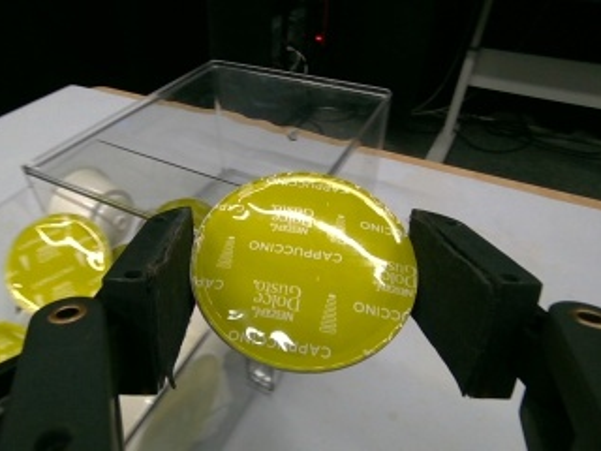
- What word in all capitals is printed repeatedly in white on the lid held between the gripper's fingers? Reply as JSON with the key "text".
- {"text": "CAPPUCCINO"}
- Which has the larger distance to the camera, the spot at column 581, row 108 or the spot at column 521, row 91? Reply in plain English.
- The spot at column 581, row 108 is the farther one.
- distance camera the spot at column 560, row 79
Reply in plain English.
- 163 cm from the camera.
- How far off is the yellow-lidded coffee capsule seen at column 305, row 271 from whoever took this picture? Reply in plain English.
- That's 9 cm.
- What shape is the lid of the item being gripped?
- Round, like a disc
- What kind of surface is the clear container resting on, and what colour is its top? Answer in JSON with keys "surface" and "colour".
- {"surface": "table", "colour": "white"}
